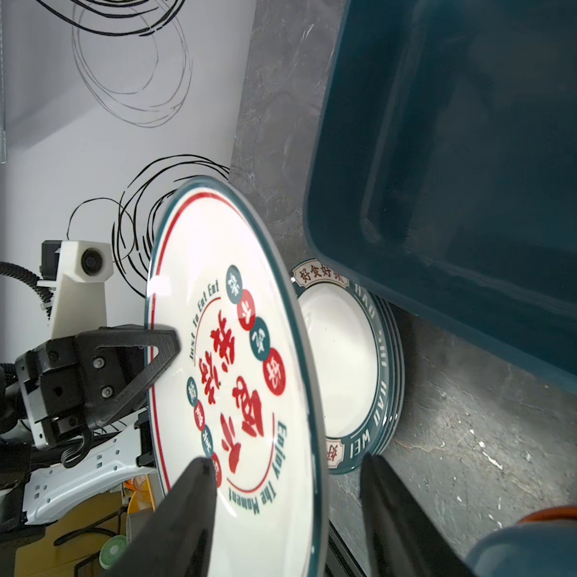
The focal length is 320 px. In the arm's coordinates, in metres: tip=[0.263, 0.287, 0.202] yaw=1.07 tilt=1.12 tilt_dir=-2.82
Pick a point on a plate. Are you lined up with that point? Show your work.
Plate: at (233, 399)
Spot straight below the gripper: (298, 466)
Error right in the picture ≈ -0.070 m
Error up in the picture ≈ 0.011 m
Picture right, in the arm's axes = (cos(yaw), sin(yaw)) = (cos(1.07), sin(1.07)) = (0.480, 0.877)
Picture up, in the arm's axes = (-sin(yaw), cos(yaw)) = (-0.877, 0.480)
Move = error right × picture right + error up × picture up = -0.070 × (0.480, 0.877) + 0.011 × (-0.877, 0.480) = (-0.043, -0.056) m
Goal = tip + move = (0.263, 0.287) + (-0.043, -0.056) = (0.220, 0.231) m
Length of the move = √((-0.043)² + (-0.056)²) = 0.071 m
Lined up (within 0.02 m)? 0.071 ≥ 0.02, so no
